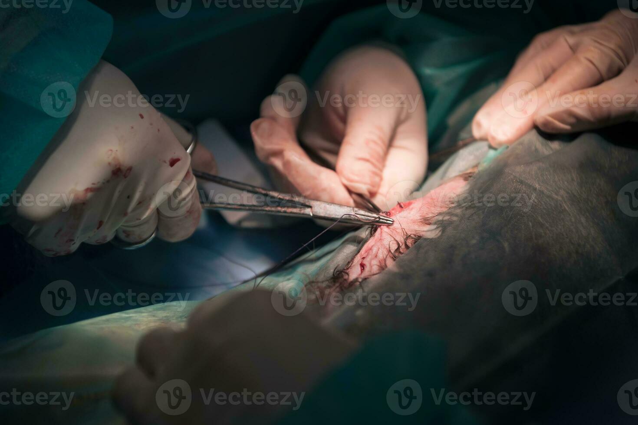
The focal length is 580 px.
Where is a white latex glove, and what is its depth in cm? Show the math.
Location: (111, 174)
Opposite edges: (28, 241), (174, 124)
Span in the image = √((174 - 28)² + (241 - 124)²) = 187 px
Physical span ≈ 10.5 cm
Distance from the camera = focal length · physical span / span in the image = 580 · 10.5 / 187 = 32.6 cm
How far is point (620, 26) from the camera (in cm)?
43.1
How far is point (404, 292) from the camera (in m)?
0.302
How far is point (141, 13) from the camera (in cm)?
39.9
